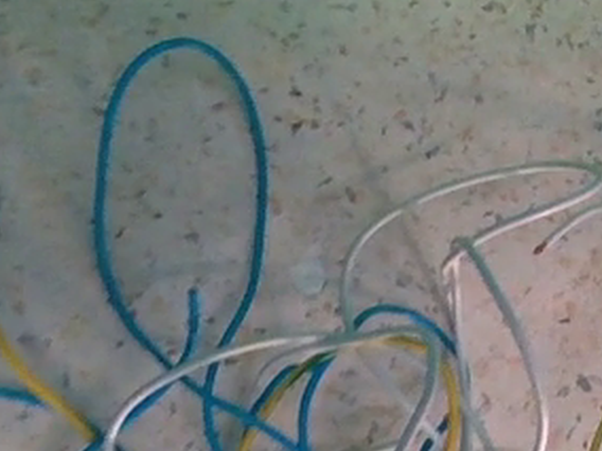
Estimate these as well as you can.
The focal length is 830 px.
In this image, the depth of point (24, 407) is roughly 6.4 inches.
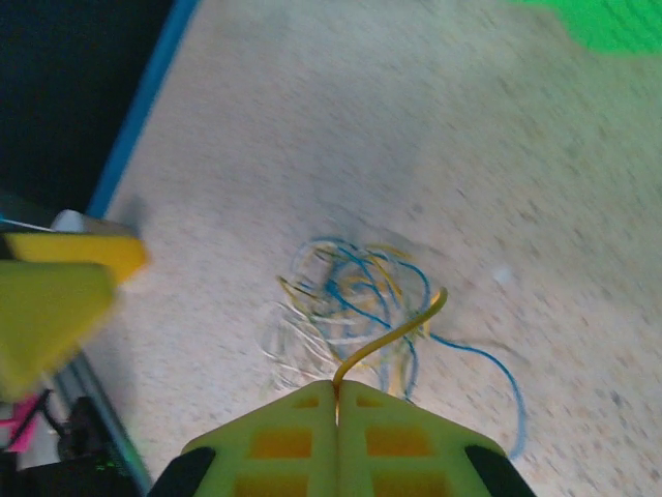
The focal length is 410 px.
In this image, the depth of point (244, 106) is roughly 14.8 inches.
